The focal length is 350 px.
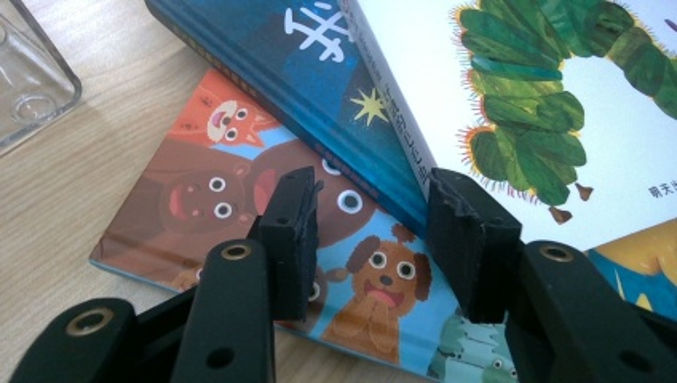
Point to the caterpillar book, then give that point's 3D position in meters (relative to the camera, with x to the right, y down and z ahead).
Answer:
(559,112), at (0.070, -0.025, 0.109)

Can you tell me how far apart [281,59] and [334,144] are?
42 millimetres

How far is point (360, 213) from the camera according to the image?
0.122 metres

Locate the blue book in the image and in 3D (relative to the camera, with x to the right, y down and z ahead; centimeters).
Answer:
(264, 48), at (-2.9, -5.6, 13.6)

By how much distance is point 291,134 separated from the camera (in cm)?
13.1

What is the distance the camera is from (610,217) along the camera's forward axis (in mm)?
95

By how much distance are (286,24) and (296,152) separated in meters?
0.057

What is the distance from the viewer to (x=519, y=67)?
12.0 centimetres

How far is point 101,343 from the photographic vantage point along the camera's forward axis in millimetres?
51

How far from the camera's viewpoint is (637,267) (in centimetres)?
11.9

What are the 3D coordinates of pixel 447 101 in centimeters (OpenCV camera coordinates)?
(3.3, -2.7, 10.3)

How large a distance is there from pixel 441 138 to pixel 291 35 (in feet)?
0.265

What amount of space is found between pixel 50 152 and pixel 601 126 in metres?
0.200

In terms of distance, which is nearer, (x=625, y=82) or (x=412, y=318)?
(x=412, y=318)

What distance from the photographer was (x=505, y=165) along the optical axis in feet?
0.316

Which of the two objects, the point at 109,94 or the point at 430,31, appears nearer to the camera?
the point at 430,31

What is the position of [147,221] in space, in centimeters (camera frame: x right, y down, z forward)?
(-6.1, 0.9, 11.1)

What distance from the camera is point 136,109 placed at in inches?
5.90

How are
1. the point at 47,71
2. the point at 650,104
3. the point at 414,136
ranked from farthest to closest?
1. the point at 47,71
2. the point at 650,104
3. the point at 414,136

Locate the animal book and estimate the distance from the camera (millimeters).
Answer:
(240, 184), 120 millimeters
